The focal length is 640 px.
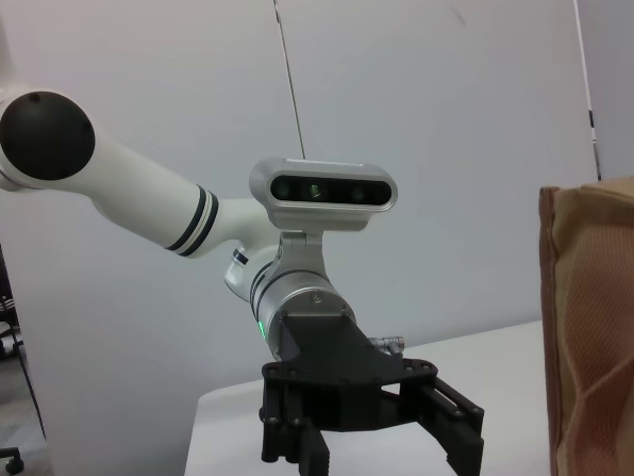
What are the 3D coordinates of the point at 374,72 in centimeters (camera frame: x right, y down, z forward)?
(7.6, -21.7, 84.9)

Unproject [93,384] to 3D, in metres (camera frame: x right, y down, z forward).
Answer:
(-0.289, 0.189, 0.841)

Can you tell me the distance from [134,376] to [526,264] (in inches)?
21.97

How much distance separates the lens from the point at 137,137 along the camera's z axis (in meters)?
0.81

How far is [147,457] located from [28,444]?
2.84 meters

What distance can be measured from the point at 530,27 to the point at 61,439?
0.82 m

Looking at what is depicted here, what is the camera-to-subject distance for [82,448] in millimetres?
849

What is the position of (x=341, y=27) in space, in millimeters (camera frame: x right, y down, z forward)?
(32, -273, 835)

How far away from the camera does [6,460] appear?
10.302ft

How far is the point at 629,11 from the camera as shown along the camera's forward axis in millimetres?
813

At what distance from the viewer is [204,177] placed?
82.9 cm

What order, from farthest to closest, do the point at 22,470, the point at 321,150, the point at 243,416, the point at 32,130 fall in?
1. the point at 22,470
2. the point at 321,150
3. the point at 243,416
4. the point at 32,130

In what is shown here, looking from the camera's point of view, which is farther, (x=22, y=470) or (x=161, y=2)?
(x=22, y=470)

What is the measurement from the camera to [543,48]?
882 millimetres

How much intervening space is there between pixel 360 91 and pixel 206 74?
19.9 cm

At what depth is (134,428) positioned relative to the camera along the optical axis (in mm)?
857

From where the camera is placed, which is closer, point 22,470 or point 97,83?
point 97,83

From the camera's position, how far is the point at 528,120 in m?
0.89

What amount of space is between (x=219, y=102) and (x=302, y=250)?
39.8 cm

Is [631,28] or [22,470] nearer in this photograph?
[631,28]

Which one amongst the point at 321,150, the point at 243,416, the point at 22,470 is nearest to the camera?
the point at 243,416

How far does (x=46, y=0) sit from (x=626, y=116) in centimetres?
74.5

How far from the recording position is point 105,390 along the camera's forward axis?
2.770 feet
